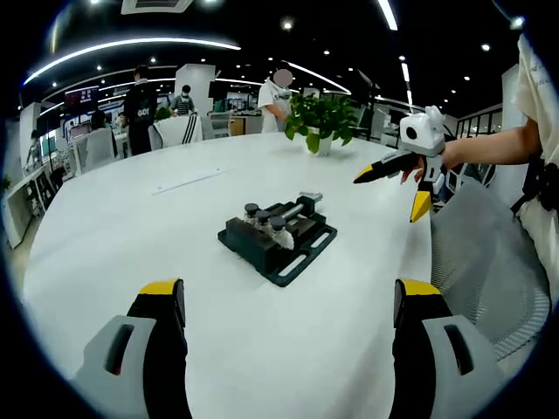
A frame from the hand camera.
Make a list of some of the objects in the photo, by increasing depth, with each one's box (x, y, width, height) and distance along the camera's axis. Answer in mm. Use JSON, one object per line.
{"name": "black knob screw", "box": [270, 216, 16, 16], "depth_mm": 221}
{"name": "black knob screw", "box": [256, 210, 15, 14], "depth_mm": 227}
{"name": "black knob screw", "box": [245, 203, 14, 14], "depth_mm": 237}
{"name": "green potted plant", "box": [285, 94, 72, 61], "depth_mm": 734}
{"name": "white chair", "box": [148, 125, 15, 25], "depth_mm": 818}
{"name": "white chair", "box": [200, 116, 15, 25], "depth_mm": 1090}
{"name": "green potted plant", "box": [155, 106, 16, 15], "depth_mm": 2245}
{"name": "white chair", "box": [209, 112, 23, 26], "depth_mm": 2982}
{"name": "computer monitor", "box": [209, 81, 20, 19], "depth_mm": 3319}

